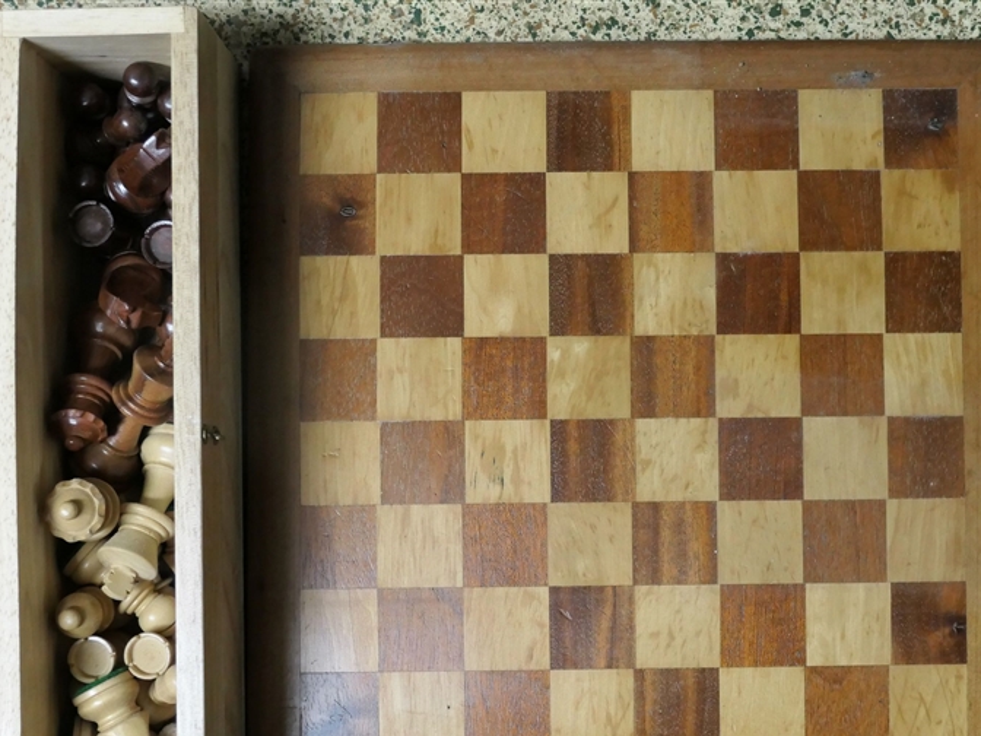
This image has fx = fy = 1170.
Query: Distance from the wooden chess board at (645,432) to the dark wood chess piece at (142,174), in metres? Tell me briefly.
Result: Close to 0.319m.
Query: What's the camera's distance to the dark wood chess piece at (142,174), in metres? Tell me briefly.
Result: 0.635m.
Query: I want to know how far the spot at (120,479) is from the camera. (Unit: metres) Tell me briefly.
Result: 0.650m.
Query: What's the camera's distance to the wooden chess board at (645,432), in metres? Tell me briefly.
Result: 0.691m or so.
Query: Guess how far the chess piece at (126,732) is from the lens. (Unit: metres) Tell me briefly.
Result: Roughly 0.626m.
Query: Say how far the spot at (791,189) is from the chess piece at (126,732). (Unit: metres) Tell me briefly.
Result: approx 0.486m
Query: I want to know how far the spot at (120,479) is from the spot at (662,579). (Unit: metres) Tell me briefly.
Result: About 0.316m.
